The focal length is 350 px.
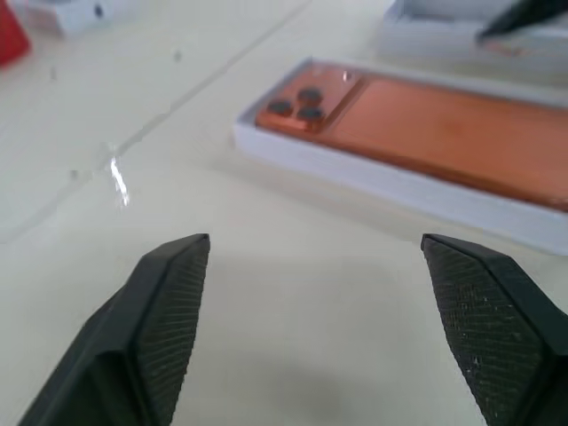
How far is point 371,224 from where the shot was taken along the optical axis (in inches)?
6.60

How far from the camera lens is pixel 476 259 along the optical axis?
0.249ft

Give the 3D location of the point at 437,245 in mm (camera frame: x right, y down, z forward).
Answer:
(41, 8, 93)

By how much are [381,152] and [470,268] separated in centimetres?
10.2

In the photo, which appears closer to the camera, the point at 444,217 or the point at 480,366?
the point at 480,366

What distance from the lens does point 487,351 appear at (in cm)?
7.0

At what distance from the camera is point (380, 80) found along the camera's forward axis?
219mm

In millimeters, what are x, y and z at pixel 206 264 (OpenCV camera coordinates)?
(-22, 14, 99)

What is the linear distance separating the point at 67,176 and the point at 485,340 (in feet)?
0.78

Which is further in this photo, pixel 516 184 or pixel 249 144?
pixel 249 144

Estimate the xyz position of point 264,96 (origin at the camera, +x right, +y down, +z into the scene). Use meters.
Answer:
(-0.013, -0.076, 0.224)

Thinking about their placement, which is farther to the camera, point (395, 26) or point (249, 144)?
point (395, 26)

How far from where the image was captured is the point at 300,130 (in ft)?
0.62

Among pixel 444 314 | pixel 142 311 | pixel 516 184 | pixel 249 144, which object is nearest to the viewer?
pixel 142 311

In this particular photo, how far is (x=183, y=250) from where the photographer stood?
8.3 centimetres

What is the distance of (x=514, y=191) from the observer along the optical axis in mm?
145

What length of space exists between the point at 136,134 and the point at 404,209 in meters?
0.18

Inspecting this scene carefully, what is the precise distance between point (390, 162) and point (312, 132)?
4.5cm

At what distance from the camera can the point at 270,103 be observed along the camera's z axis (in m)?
0.21

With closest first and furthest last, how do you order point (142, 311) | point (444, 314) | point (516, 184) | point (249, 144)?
1. point (142, 311)
2. point (444, 314)
3. point (516, 184)
4. point (249, 144)

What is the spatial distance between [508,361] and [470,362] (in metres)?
0.01

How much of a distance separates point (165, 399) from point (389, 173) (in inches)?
5.34

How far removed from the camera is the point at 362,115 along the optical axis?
194 mm
